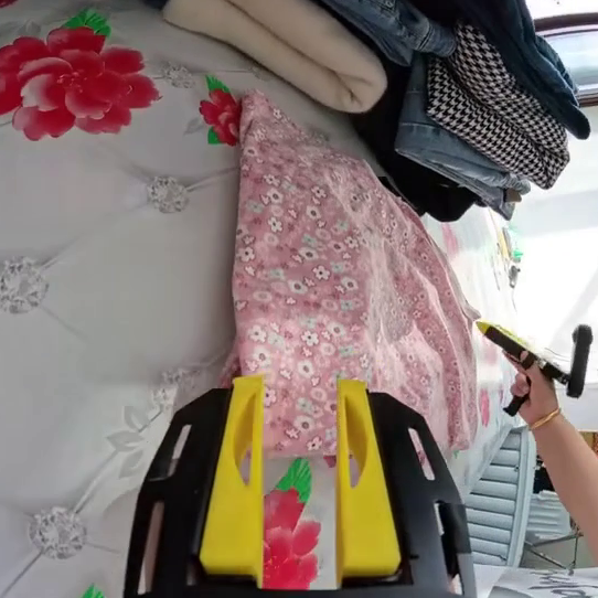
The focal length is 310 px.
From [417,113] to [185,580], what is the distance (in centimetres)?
53.4

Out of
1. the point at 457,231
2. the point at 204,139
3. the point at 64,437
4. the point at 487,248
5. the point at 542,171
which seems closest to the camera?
the point at 64,437

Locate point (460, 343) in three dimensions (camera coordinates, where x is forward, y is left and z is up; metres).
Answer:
(0.578, -0.327, -0.077)

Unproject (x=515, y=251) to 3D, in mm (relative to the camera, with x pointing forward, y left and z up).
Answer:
(1817, -1431, 401)

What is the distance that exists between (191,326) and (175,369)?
37 millimetres

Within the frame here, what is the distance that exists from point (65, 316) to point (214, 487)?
6.96 inches

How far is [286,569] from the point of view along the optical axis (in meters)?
0.221

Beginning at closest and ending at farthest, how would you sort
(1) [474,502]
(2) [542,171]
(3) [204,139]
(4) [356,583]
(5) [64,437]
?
(4) [356,583]
(5) [64,437]
(3) [204,139]
(2) [542,171]
(1) [474,502]

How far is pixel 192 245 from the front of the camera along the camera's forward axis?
0.258 meters

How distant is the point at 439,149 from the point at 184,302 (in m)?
0.434

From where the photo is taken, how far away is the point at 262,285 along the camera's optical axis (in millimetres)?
262

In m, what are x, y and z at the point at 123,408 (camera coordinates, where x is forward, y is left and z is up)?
(0.187, 0.123, -0.069)

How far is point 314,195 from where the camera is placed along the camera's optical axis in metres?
0.337

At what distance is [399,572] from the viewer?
0.155 ft

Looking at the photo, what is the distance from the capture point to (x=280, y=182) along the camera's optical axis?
30.3 centimetres

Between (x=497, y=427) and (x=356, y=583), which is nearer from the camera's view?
(x=356, y=583)

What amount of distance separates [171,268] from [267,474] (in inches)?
7.51

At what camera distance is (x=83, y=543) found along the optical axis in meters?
0.134

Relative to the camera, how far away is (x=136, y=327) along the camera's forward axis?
0.209m

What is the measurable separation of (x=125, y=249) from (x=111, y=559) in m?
0.227

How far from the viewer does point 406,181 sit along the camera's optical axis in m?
0.573

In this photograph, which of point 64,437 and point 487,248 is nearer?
point 64,437

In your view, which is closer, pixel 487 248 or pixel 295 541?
pixel 295 541
